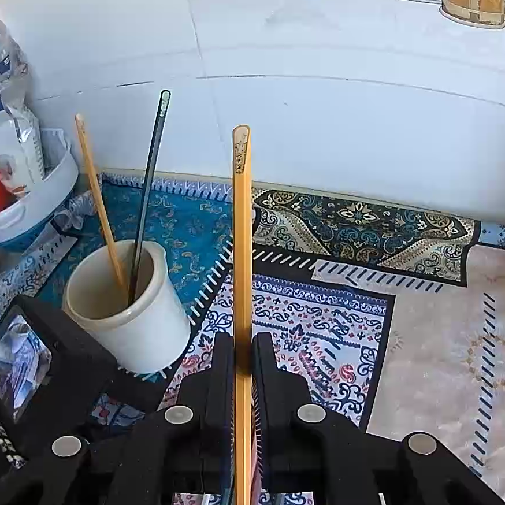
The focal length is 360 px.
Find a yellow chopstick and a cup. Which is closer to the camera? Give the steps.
Yellow chopstick: pixel (117, 264), depth ≈ 29.9 cm
Cup: pixel (145, 334), depth ≈ 27.2 cm
Compare the depths: 27.2 < 29.9
Answer: cup
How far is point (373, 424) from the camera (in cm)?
24.8
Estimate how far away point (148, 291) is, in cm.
25.8
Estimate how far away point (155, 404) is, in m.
0.295
